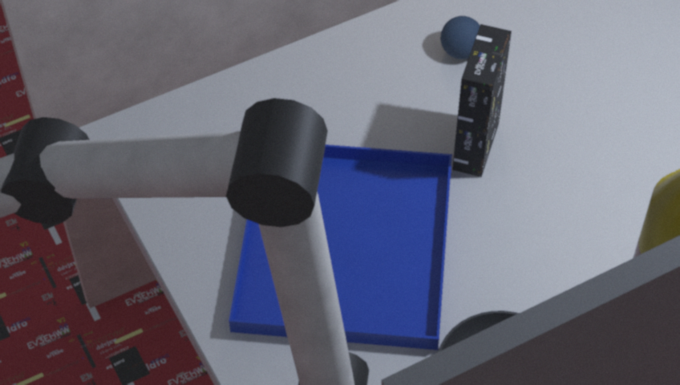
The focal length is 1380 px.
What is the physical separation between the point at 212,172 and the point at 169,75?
109.3 centimetres

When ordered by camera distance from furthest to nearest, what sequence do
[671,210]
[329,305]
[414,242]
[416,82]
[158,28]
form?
[158,28] > [416,82] > [414,242] > [671,210] > [329,305]

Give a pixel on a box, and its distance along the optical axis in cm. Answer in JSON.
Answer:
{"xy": [480, 99], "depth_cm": 159.7}

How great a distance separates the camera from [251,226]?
1.66 metres

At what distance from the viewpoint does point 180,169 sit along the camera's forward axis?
3.614ft

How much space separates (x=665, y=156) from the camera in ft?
5.67

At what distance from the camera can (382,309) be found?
5.230 ft

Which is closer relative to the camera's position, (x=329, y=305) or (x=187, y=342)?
(x=329, y=305)

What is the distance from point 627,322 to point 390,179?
78.3 centimetres

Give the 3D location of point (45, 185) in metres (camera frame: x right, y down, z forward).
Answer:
(-0.262, -0.006, 1.231)

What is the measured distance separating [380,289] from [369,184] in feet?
0.51

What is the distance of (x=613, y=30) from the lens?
6.092ft

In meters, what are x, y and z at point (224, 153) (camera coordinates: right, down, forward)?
(-0.089, -0.030, 1.065)

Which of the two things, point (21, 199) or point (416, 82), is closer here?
point (21, 199)

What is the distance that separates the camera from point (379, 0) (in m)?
2.26

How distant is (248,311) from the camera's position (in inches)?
62.72

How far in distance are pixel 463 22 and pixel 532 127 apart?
0.17 meters

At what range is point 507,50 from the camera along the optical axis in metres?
1.64

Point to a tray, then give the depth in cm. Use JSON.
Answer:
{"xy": [367, 249], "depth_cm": 164.4}
